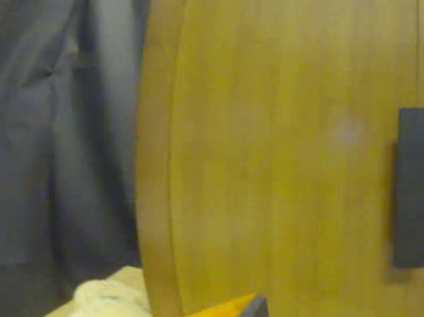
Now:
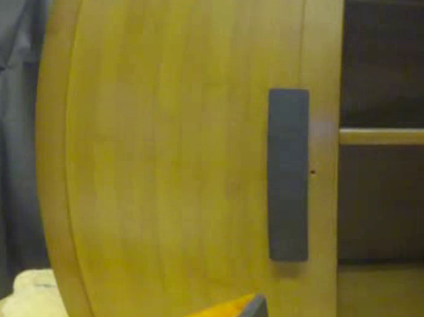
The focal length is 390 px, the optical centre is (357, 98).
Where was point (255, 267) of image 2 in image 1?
[367, 276]
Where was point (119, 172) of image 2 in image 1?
[230, 186]
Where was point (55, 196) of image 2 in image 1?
[154, 211]
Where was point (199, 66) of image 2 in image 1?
[318, 82]
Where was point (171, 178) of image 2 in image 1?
[288, 191]
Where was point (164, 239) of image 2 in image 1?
[275, 251]
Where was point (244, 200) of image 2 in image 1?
[361, 211]
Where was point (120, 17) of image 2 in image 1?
[229, 30]
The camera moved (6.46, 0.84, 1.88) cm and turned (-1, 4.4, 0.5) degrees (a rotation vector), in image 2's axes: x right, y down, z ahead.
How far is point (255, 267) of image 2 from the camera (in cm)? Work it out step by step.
Match in image 1: (367, 276)
Lens distortion: too large to triangulate
Estimated depth ≈ 26.7 cm
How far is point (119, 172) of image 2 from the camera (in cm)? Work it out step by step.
Match in image 1: (230, 186)
Lens distortion: too large to triangulate
Estimated depth ≈ 25.5 cm
